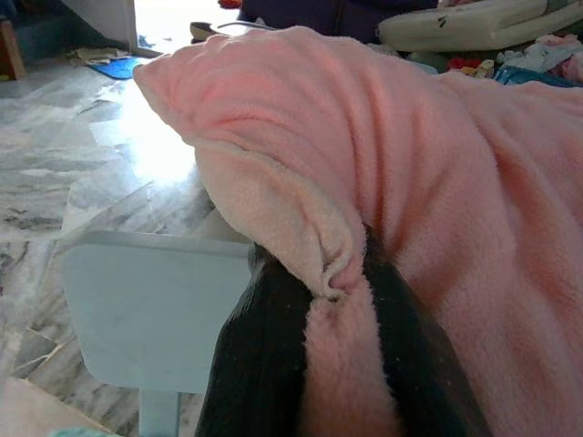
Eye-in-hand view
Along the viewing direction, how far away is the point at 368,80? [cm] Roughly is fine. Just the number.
11
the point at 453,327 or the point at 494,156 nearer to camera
point at 453,327
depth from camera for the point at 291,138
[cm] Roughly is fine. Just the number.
8
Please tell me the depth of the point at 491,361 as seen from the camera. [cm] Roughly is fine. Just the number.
7
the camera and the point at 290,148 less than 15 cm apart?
Yes.
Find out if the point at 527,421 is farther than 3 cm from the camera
Yes.
